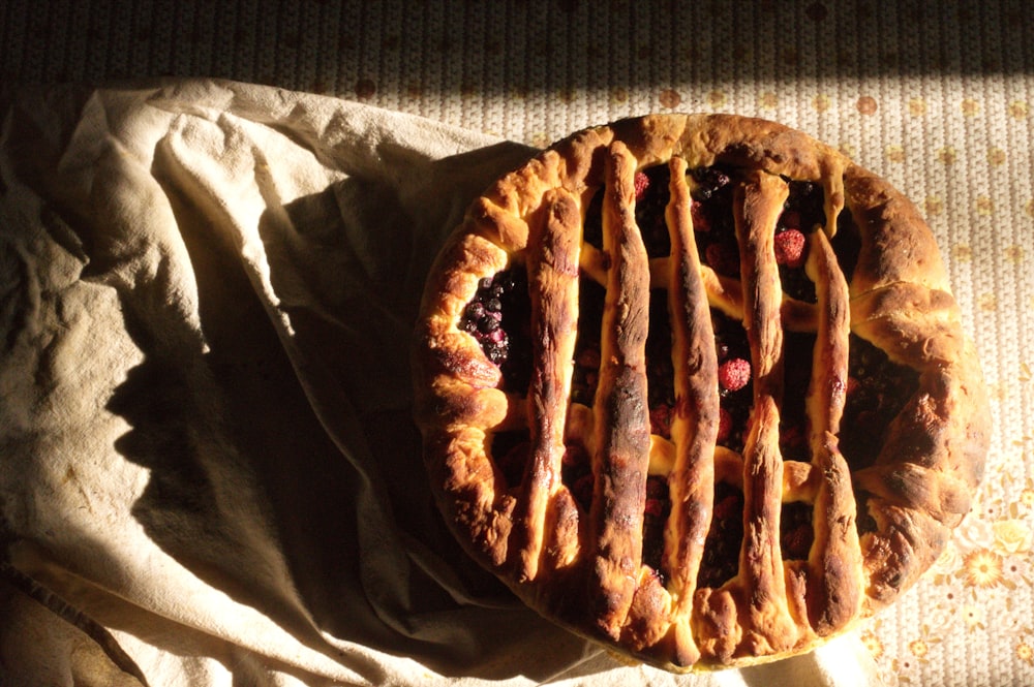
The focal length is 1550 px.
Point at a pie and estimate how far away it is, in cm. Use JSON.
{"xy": [699, 387], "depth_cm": 79.3}
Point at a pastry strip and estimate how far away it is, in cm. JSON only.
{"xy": [690, 413], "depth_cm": 79.4}
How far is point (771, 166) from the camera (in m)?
0.834
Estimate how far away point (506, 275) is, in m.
0.832
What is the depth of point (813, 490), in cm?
79.8
